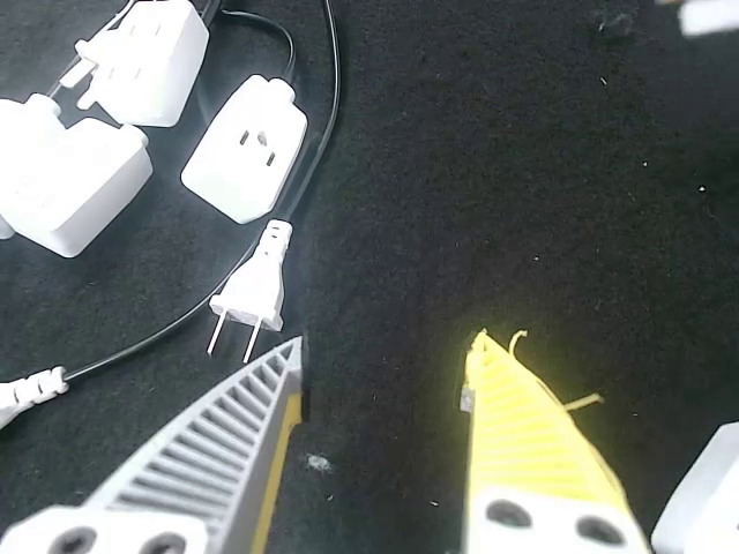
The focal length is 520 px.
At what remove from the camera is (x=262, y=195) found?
18.6cm

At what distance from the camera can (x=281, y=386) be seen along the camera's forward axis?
0.346ft

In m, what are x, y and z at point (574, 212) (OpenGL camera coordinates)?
(0.085, 0.022, -0.205)

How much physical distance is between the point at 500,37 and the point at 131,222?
184mm

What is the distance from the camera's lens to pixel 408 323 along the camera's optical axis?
184 millimetres

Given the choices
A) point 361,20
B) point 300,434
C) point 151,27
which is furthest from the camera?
point 361,20

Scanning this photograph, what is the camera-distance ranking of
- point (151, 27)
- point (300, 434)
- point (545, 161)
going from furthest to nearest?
1. point (545, 161)
2. point (151, 27)
3. point (300, 434)

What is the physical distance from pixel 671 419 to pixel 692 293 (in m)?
0.048

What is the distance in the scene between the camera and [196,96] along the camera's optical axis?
22.0cm

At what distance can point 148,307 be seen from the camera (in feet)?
0.611

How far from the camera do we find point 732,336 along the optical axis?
0.183m

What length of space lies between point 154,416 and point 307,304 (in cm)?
6.2

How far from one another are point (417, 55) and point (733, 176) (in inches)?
5.56

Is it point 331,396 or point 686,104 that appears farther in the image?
point 686,104

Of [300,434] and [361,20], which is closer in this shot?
[300,434]

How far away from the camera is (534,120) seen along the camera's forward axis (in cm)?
22.5

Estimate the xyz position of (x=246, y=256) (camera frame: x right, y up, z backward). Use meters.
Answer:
(-0.040, 0.005, -0.191)

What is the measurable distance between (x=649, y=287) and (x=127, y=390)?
7.28 inches

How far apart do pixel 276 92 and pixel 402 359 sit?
0.363 feet

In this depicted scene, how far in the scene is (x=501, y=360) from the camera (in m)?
0.113

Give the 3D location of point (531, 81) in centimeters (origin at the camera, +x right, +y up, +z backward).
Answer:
(7.9, 8.4, -23.5)

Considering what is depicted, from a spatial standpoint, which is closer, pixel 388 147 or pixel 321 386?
pixel 321 386

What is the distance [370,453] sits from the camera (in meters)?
0.165
